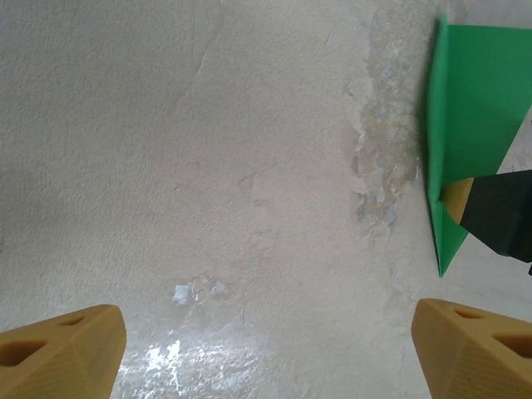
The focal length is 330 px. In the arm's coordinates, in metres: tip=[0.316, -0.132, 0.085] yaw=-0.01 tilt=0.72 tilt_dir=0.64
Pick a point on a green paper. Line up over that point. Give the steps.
Green paper: at (474, 109)
Going straight down, the gripper lands at: (179, 264)
Error right in the picture ≈ 0.230 m
Error up in the picture ≈ 0.098 m
Picture right, in the arm's axes = (cos(yaw), sin(yaw)) = (cos(-0.01), sin(-0.01)) = (1.000, -0.010)
Picture up, in the arm's axes = (-sin(yaw), cos(yaw)) = (0.010, 1.000)
Move = error right × picture right + error up × picture up = 0.230 × (1.000, -0.010) + 0.098 × (0.010, 1.000) = (0.231, 0.096) m
Target = tip + move = (0.316, -0.132) + (0.231, 0.096) = (0.547, -0.036) m
Length of the move = √(0.231² + 0.096²) = 0.250 m
Already lined up (within 0.02 m)? 0.250 ≥ 0.02, so no
